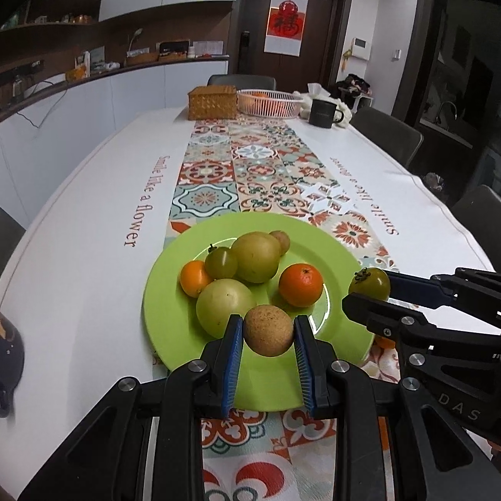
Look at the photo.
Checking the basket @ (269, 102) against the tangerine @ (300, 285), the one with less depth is the tangerine.
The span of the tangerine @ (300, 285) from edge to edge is 4.1 cm.
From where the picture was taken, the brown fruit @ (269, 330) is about 10.2 cm away.
